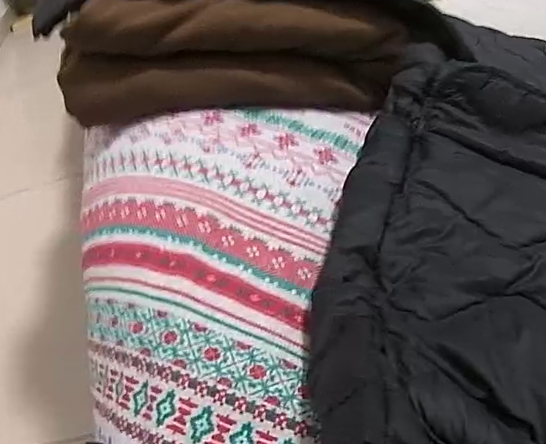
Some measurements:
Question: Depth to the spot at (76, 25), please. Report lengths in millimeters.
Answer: about 240 millimeters

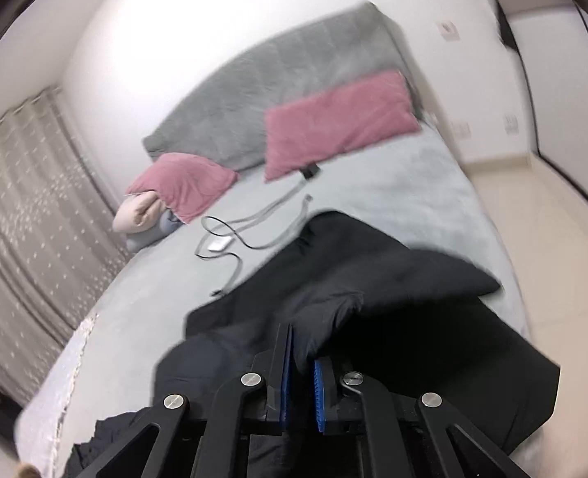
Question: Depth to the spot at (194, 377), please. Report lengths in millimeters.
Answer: about 190 millimeters

